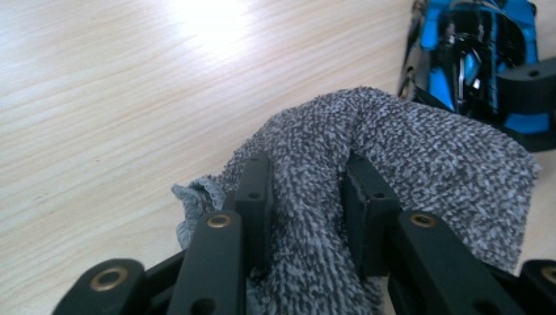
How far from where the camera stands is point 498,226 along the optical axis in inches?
2.90

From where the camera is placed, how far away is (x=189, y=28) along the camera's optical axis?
0.196 meters

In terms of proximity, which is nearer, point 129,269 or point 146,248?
point 129,269

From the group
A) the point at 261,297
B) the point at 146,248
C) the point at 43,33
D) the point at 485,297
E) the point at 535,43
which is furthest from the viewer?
the point at 43,33

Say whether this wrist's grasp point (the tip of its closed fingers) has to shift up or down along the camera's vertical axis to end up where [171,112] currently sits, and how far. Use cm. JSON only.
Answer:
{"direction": "up", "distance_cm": 3.3}

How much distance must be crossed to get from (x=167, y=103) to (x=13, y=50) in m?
0.115

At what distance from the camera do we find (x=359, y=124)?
0.286 ft

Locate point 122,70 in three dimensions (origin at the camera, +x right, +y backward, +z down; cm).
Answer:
(-9.7, -17.6, -5.4)

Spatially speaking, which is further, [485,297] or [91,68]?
[91,68]

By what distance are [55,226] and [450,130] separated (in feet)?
0.531

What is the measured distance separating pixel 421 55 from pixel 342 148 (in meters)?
0.102

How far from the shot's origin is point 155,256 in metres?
0.121

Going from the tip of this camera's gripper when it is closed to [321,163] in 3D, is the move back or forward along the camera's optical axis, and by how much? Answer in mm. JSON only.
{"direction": "back", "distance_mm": 35}

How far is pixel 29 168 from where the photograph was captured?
0.141 meters

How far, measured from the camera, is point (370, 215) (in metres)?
0.063

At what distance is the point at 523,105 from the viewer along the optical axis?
0.117 metres

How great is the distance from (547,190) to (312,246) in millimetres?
146

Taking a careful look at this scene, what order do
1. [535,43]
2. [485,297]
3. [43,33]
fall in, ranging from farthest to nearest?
[43,33]
[535,43]
[485,297]

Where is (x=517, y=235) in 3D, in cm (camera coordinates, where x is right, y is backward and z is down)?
(6.3, -7.4, 2.0)

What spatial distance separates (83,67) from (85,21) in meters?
0.047

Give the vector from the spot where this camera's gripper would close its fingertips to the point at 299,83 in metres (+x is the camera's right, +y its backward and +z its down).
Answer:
(0.003, -0.059, -0.052)

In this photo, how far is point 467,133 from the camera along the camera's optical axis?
8.2 centimetres

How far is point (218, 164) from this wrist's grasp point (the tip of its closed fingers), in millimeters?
50

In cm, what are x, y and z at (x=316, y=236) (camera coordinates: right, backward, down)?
(0.9, -6.5, 1.8)

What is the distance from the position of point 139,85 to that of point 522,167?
0.182m

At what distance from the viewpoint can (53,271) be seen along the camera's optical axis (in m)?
0.118

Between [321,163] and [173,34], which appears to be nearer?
[321,163]
